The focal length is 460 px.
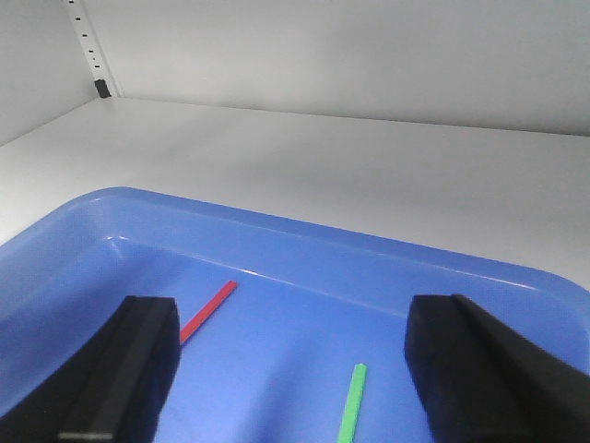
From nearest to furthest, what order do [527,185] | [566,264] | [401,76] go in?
[566,264]
[527,185]
[401,76]

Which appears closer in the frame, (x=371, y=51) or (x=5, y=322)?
(x=5, y=322)

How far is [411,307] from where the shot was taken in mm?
108

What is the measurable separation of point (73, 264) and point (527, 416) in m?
0.289

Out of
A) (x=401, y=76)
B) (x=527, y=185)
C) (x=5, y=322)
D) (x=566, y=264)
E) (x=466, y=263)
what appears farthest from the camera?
(x=401, y=76)

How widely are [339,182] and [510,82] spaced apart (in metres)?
0.148

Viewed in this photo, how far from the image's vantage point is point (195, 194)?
1.163ft

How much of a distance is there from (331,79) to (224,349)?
0.278 meters

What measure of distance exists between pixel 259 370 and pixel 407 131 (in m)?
0.246

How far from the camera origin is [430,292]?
21.5cm

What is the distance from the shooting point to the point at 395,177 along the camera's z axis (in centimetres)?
32.9

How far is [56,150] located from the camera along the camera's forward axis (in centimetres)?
47.4

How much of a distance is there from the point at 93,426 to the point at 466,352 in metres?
0.068

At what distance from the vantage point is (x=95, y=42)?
55.7 centimetres

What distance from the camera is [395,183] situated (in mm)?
322

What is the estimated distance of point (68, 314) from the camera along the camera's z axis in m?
0.263

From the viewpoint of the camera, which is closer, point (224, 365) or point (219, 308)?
point (224, 365)

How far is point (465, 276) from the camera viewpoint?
20.6 centimetres

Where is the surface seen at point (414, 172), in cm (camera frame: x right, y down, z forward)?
(8.7, -2.5, 33.0)

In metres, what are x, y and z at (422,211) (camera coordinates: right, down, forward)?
(0.082, 0.003, 0.291)

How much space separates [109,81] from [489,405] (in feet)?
1.996

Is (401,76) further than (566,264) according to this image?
Yes

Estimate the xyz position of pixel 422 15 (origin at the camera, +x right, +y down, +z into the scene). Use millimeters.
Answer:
(96, -146, 346)
